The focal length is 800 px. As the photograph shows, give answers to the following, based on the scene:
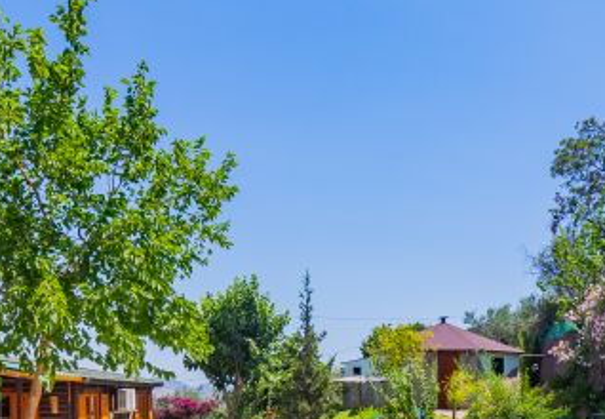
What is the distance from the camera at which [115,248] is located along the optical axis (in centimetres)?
1187

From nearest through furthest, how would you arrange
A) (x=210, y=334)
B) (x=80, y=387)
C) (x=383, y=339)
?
(x=80, y=387)
(x=210, y=334)
(x=383, y=339)

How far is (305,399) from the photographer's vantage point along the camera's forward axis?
689 inches

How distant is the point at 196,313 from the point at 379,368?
5.85 metres

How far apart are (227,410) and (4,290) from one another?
43.8ft

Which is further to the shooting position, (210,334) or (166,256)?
(210,334)

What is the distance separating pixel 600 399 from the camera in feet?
76.7

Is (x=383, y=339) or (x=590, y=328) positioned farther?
(x=383, y=339)

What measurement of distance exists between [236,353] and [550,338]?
1325cm

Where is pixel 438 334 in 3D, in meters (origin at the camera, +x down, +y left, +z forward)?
(5.05, -5.46, 32.67)

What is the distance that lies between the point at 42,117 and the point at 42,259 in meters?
2.27

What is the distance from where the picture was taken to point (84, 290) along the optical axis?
11.6 metres

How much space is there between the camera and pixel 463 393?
15345 millimetres

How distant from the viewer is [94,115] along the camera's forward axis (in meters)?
12.6

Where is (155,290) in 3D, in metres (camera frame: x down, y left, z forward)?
(1.23, 2.25, 12.07)

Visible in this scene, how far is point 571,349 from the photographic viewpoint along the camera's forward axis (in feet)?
66.4

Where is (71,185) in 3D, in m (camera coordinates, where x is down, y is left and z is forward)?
(-0.36, 3.52, 12.06)

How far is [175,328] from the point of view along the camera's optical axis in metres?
12.4

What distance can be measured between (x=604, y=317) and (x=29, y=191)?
486 inches

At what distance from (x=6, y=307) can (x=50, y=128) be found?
2.76m

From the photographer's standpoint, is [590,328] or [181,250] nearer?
[181,250]

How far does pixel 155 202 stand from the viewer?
42.1 feet

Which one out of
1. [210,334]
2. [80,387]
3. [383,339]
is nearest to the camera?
[80,387]
